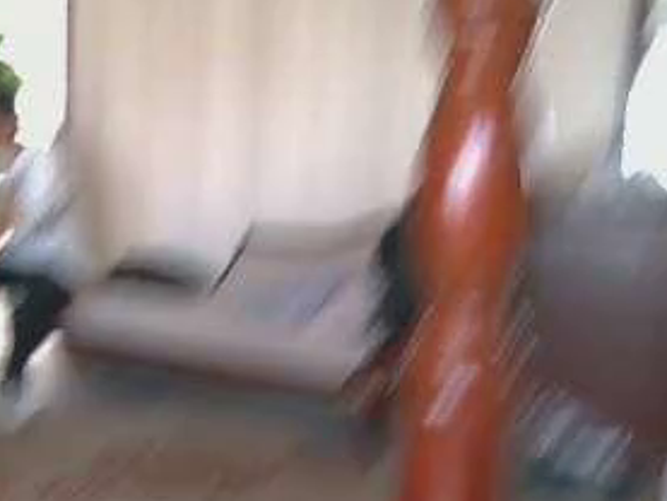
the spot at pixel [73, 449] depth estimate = 3.00 m
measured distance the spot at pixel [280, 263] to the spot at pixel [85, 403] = 1.02 m
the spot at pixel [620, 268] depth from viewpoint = 3.12 m
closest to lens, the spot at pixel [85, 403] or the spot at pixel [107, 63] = The spot at pixel [85, 403]
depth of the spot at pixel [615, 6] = 3.55 m
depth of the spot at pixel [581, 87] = 3.59 m
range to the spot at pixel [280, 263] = 4.03 m
